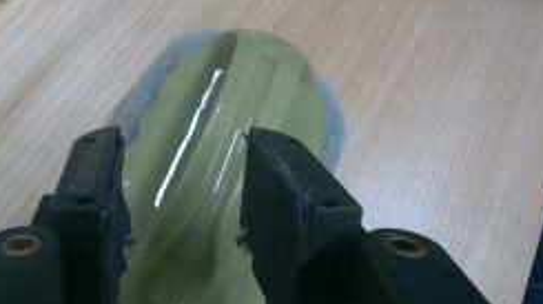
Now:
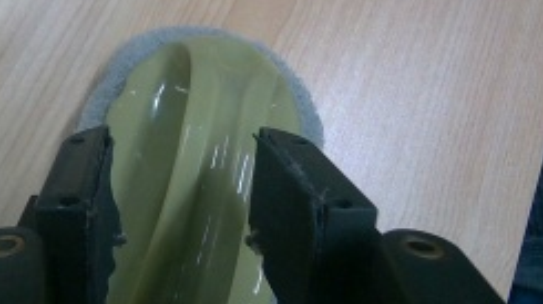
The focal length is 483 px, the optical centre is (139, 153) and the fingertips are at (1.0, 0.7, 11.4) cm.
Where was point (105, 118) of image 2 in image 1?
[157, 85]
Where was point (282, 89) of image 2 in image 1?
[309, 78]
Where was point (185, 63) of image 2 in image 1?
[230, 45]
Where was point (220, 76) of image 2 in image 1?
[258, 55]
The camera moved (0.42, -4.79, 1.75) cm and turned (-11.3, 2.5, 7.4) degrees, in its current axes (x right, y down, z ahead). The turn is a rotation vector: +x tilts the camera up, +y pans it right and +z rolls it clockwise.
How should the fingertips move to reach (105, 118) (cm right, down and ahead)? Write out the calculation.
In image 1: (157, 85)
Lens distortion: small
With the camera's turn undone = (157, 85) rotated by (11.3, -2.5, -7.4) degrees = (121, -16)
Disparity in y = -16 - 118 = -134 px
Pixels from centre = -16 - 153 = -169 px
Depth = (focal length · move down - pixels from centre · move ahead) / disparity = (483 · (-4.79) - (-169) · 1.75) / (-134) = (-2313.57 - (-295.75)) / (-134) = -2017.82 / (-134) = 15.1 cm
Right of the camera = (x - centre x) · depth / focal length = (105 - 139) · 15.1 / 483 = -1.1 cm
Down from the camera = (y - centre y) · depth / focal length = (118 - 153) · 15.1 / 483 = -1.1 cm
From the fingertips = (right, down, depth) - fingertips = (-1.1, -1.1, 15.1) - (1.0, 0.7, 11.4) = (-2.1, -1.8, 3.7) cm
If I closed now, would that point be between the fingertips? no
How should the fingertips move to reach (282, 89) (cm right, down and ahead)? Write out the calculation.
In image 1: (309, 78)
Lens distortion: small
With the camera's turn undone = (309, 78) rotated by (11.3, -2.5, -7.4) degrees = (277, -43)
Disparity in y = -43 - 89 = -132 px
Pixels from centre = -43 - 153 = -196 px
Depth = (focal length · move down - pixels from centre · move ahead) / disparity = (483 · (-4.79) - (-196) · 1.75) / (-132) = (-2313.57 - (-343)) / (-132) = -1970.57 / (-132) = 14.9 cm
Right of the camera = (x - centre x) · depth / focal length = (282 - 139) · 14.9 / 483 = 4.4 cm
Down from the camera = (y - centre y) · depth / focal length = (89 - 153) · 14.9 / 483 = -2.0 cm
From the fingertips = (right, down, depth) - fingertips = (4.4, -2.0, 14.9) - (1.0, 0.7, 11.4) = (3.4, -2.7, 3.5) cm
If I closed now, would that point be between the fingertips? no
